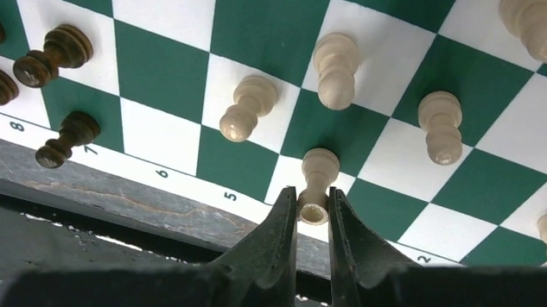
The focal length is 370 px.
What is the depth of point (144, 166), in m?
0.190
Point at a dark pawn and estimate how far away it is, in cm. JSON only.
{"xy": [79, 130], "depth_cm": 16.8}
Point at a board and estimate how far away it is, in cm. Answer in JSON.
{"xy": [200, 16], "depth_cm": 13.1}
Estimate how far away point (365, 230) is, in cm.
9.9
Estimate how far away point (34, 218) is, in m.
0.243
